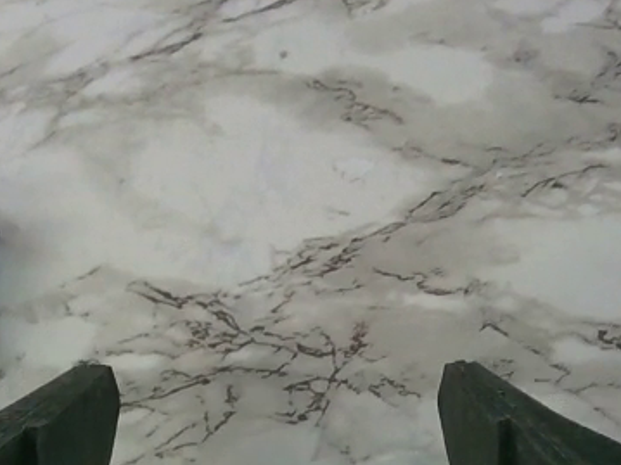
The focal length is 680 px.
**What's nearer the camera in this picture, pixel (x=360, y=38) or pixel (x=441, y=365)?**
pixel (x=441, y=365)

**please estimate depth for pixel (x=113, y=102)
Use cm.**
about 26.9 centimeters

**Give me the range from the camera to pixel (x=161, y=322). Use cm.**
about 21.3 centimeters

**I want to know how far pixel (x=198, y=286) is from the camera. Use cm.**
about 22.0 centimeters

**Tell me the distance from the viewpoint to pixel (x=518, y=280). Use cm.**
about 21.0 centimeters

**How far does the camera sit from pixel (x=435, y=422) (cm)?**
about 18.7 centimeters

